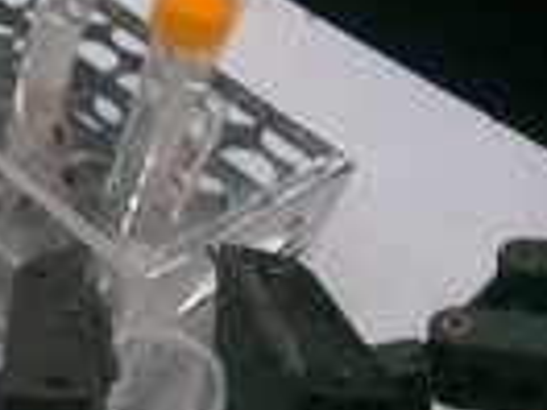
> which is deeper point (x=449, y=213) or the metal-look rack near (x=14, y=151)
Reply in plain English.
Point (x=449, y=213), I'd say.
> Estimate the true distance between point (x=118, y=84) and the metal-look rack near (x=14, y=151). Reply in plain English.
It comes to 5.5cm.
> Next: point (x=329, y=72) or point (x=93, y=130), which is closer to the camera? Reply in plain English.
Point (x=93, y=130), by the look of it.
